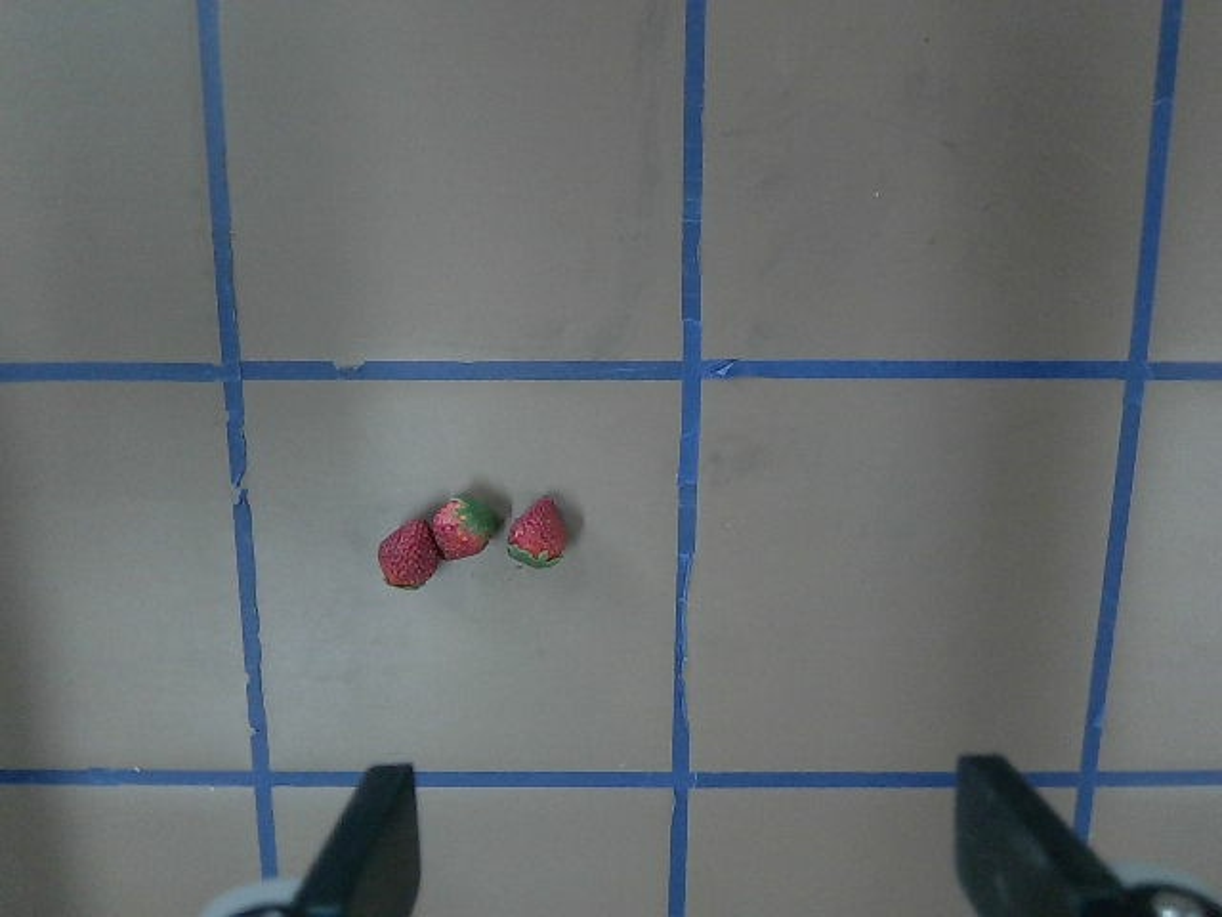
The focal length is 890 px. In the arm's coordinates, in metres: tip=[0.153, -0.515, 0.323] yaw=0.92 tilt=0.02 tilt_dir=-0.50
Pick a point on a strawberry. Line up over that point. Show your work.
Strawberry: at (537, 535)
Going straight down, the gripper lands at: (640, 492)
Error right in the picture: about -0.054 m
Error up in the picture: about -0.018 m
Picture right, in the arm's axes = (cos(yaw), sin(yaw)) = (cos(0.92), sin(0.92)) = (0.606, 0.796)
Picture up, in the arm's axes = (-sin(yaw), cos(yaw)) = (-0.796, 0.606)
Move = error right * picture right + error up * picture up = -0.054 * (0.606, 0.796) + (-0.018) * (-0.796, 0.606) = (-0.018, -0.054) m
New position = tip + move = (0.153, -0.515) + (-0.018, -0.054) = (0.135, -0.569) m
Distance to move = sqrt((-0.018)^2 + (-0.054)^2) = 0.057 m
Lined up before the move (within 0.02 m)? 0.057 >= 0.02, so no
